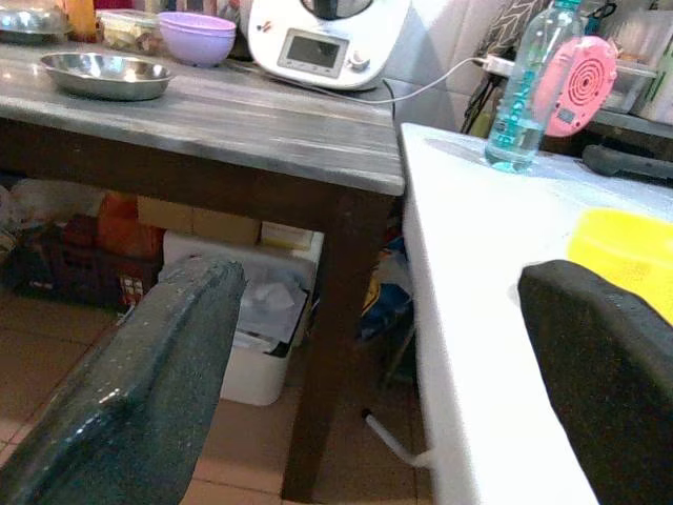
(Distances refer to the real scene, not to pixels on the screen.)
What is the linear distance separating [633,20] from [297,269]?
0.848 metres

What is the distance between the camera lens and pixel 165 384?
0.062 metres

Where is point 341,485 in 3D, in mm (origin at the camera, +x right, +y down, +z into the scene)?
(7, 503, 889)

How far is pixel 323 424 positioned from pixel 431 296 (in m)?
0.515

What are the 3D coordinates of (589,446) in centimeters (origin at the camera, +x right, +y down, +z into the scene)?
(4.4, 3.6, 7.5)

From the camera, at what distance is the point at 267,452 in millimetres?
923

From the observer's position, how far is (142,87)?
52.6cm

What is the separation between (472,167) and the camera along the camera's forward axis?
1.908 ft

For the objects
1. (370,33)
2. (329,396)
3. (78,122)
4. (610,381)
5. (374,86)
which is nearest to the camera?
(610,381)

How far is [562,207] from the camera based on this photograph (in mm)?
498

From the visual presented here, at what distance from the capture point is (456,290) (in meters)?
0.292

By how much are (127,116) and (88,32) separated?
1.574 feet

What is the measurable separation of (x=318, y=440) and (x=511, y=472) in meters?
0.648

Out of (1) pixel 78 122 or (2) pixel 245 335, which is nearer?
(1) pixel 78 122

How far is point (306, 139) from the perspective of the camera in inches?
21.06

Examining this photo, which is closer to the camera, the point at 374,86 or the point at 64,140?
the point at 64,140

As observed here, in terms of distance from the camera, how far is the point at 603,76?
666mm

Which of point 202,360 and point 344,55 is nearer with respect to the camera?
point 202,360

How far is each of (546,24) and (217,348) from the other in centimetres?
59.3

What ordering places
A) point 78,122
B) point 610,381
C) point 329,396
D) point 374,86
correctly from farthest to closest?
1. point 374,86
2. point 329,396
3. point 78,122
4. point 610,381

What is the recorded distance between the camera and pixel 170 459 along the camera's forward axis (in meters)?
0.066

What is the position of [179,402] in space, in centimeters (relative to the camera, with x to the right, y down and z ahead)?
(-2.5, 2.5, 6.7)

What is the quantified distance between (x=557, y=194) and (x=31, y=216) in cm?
121.2
